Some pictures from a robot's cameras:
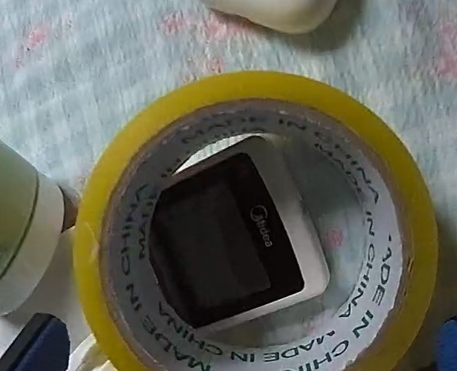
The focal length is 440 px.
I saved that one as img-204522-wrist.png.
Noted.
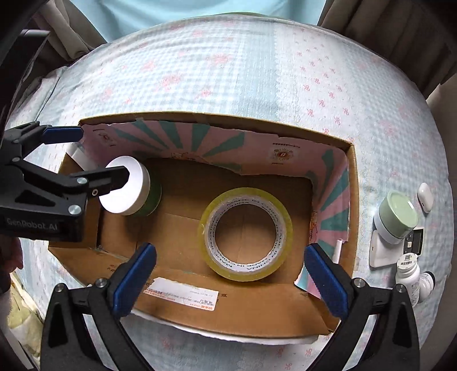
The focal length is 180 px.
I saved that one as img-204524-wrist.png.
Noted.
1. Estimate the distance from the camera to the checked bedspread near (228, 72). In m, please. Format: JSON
{"answer_m": 0.267}
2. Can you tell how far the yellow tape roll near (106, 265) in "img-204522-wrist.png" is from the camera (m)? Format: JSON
{"answer_m": 0.107}
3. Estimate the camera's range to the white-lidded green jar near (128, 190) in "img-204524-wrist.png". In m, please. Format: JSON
{"answer_m": 0.174}
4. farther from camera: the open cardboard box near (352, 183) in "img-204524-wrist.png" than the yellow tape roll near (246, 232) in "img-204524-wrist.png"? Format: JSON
{"answer": false}
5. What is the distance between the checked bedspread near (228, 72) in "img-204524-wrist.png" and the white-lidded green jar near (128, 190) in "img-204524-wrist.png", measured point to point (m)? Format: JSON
{"answer_m": 0.253}
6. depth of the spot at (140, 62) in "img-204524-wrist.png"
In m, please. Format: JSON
{"answer_m": 0.304}
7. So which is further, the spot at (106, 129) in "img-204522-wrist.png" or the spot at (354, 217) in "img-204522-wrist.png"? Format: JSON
{"answer": "spot at (106, 129) in \"img-204522-wrist.png\""}
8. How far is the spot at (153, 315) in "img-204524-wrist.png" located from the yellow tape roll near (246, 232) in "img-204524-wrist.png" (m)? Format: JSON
{"answer_m": 0.135}
